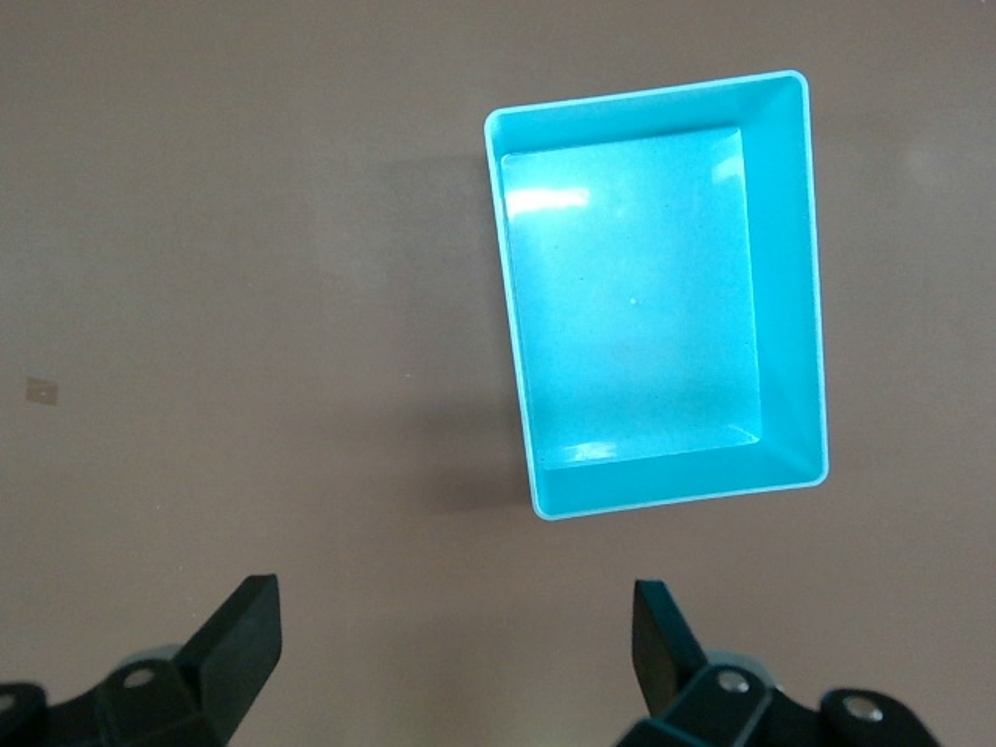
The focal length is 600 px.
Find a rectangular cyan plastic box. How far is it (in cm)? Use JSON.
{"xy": [655, 213], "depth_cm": 54.4}
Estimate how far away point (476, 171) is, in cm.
54.1
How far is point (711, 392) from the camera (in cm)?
56.7
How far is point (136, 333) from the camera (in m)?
0.561
